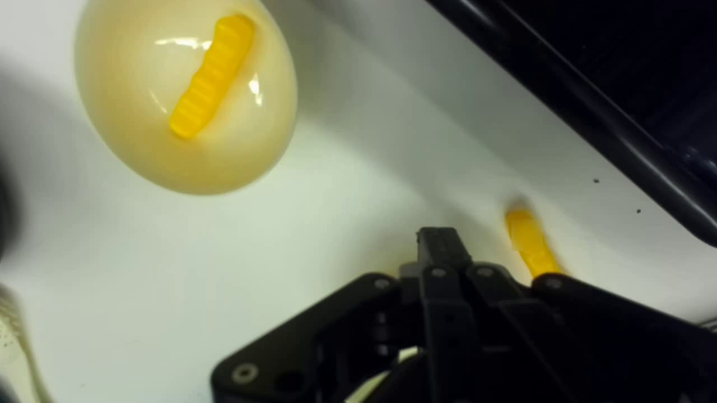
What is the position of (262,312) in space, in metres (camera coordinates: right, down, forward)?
(-0.053, 0.060, 0.224)

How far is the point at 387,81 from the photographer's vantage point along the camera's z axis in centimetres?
17.0

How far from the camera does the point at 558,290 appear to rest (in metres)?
0.116

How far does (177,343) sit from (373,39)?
0.201 m

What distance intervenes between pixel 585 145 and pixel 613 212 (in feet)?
0.113

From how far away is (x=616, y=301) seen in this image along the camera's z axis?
111 mm

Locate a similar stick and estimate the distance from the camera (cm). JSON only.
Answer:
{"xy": [210, 79], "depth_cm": 16.2}

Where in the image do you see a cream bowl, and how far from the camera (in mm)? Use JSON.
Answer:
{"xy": [124, 112], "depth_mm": 162}

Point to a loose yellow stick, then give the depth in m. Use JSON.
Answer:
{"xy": [529, 240], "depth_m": 0.180}

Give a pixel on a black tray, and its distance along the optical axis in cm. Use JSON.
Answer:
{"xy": [572, 101], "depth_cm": 13.6}

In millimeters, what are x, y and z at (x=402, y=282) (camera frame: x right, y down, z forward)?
(13, 26, 130)

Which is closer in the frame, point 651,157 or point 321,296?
point 651,157

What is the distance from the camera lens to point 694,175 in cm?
14.0

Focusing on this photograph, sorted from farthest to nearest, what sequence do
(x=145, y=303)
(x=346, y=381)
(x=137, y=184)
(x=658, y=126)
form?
(x=145, y=303) → (x=137, y=184) → (x=658, y=126) → (x=346, y=381)

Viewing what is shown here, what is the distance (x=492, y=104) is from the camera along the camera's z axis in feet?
0.553

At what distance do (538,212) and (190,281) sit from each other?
0.179 metres

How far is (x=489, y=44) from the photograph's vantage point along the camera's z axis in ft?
0.440

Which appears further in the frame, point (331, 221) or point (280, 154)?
point (331, 221)

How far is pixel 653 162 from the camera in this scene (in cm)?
14.0

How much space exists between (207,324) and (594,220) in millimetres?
206

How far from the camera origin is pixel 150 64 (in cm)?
16.5
